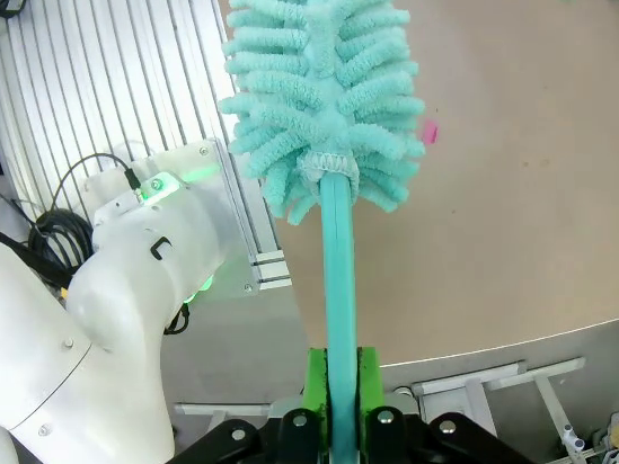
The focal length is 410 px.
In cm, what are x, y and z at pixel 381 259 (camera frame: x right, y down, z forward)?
(7.6, 2.9, 42.2)

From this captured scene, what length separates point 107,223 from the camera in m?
0.516

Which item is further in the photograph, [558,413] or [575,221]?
[558,413]

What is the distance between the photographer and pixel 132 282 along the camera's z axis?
359 mm

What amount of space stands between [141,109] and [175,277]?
25.9 centimetres

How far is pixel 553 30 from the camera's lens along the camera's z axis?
1.027 ft

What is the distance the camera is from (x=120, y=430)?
0.261 metres

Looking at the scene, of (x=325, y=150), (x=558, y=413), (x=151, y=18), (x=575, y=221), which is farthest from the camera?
(x=558, y=413)

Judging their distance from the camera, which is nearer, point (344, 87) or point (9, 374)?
point (344, 87)

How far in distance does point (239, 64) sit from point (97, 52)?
50.1 centimetres

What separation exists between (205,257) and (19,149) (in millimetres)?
404

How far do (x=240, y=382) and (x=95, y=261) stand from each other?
4.562ft

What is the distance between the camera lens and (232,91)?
50.1cm

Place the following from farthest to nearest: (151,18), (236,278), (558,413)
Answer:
(558,413) > (236,278) > (151,18)

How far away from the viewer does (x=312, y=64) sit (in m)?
0.121

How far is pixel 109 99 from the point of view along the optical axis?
517mm

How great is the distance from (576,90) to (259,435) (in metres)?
0.416

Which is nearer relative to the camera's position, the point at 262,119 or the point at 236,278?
the point at 262,119

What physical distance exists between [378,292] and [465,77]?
24.3 cm

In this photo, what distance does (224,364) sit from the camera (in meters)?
1.594

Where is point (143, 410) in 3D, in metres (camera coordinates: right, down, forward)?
(-0.136, 0.144, 0.290)

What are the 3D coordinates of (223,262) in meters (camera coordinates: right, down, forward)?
(-0.124, 0.044, 0.579)

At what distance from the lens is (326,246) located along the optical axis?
0.403 feet
